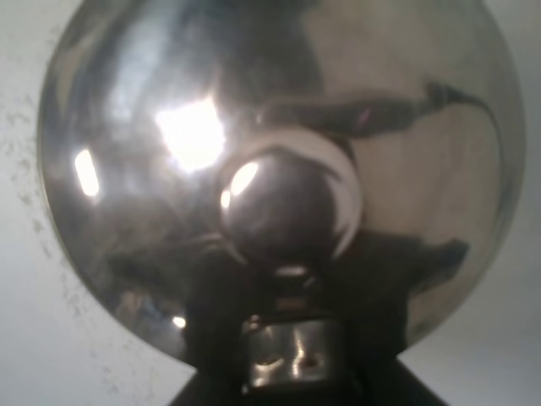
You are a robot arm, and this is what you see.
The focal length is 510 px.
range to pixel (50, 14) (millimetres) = 183
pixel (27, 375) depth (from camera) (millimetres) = 206
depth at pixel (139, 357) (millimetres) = 207
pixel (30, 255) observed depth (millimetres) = 199
